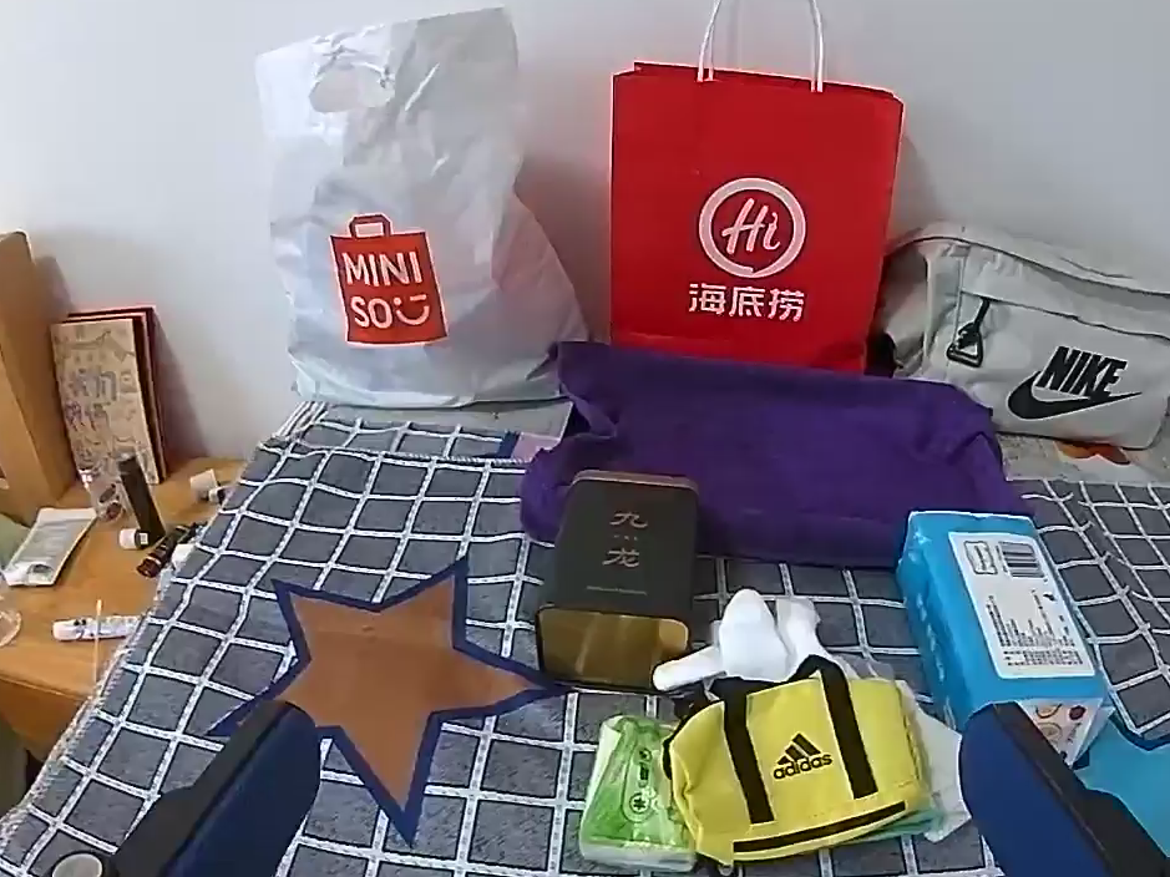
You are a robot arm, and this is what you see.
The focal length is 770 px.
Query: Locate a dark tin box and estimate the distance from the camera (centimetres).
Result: x=621, y=578, 39 cm
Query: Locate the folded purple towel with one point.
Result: x=768, y=454
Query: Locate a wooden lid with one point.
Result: Not in the image.
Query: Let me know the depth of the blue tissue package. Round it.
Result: Approximately 38 cm.
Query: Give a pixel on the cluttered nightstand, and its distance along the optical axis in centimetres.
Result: x=70, y=597, 64 cm
